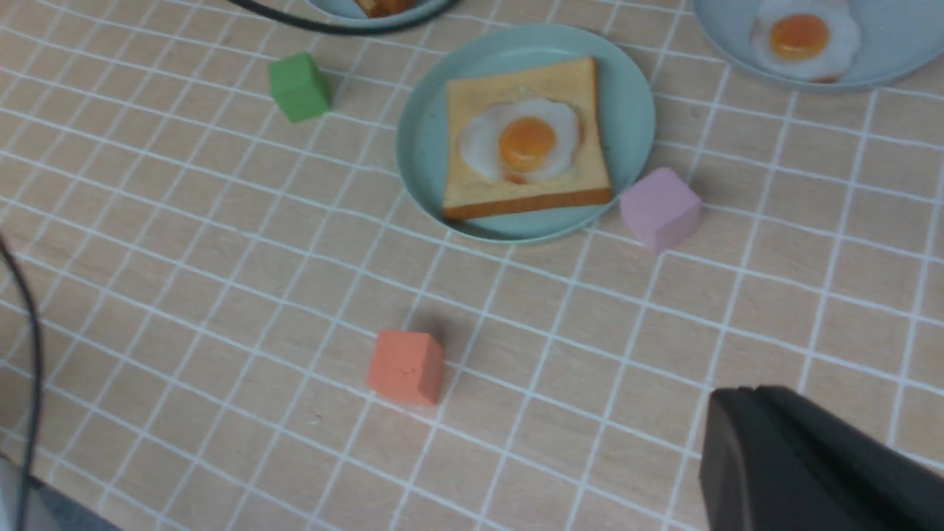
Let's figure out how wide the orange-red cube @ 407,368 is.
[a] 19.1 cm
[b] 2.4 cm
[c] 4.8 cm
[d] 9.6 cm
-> [c] 4.8 cm
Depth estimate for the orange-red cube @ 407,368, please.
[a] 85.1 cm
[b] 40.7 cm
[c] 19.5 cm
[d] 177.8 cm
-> [b] 40.7 cm
